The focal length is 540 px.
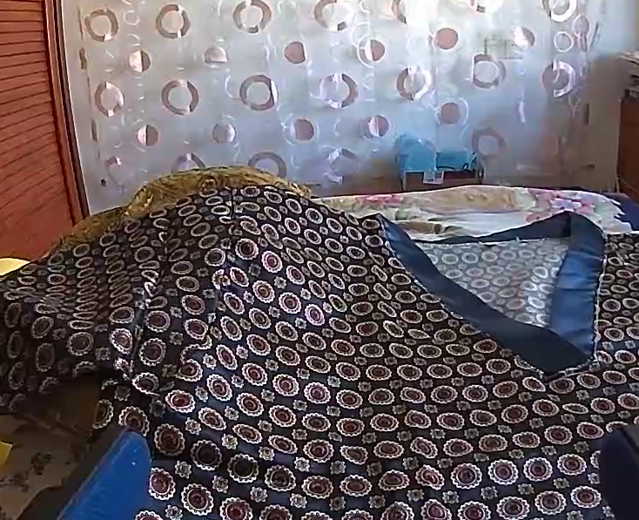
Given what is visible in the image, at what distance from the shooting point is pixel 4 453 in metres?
0.531

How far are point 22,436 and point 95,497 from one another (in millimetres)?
258

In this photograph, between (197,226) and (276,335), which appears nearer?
(276,335)

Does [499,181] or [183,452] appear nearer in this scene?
[183,452]

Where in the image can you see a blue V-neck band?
(577,291)

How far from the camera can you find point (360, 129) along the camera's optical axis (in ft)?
6.755

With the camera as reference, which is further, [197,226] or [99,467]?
[197,226]

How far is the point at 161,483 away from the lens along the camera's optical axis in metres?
0.222

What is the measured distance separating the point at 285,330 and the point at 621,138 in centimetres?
220.2

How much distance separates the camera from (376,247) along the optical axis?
447mm

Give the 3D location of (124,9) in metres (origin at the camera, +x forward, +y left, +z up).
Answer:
(1.870, 0.789, 0.989)

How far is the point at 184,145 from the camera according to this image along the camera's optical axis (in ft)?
6.829

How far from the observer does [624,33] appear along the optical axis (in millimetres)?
1850

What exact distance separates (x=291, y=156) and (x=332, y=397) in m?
1.867

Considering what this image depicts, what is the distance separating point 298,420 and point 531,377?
143 millimetres

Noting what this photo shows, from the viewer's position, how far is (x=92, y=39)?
6.274 ft

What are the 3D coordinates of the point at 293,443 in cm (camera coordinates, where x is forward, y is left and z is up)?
(26.3, 1.4, -9.3)

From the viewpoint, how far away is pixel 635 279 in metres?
0.404
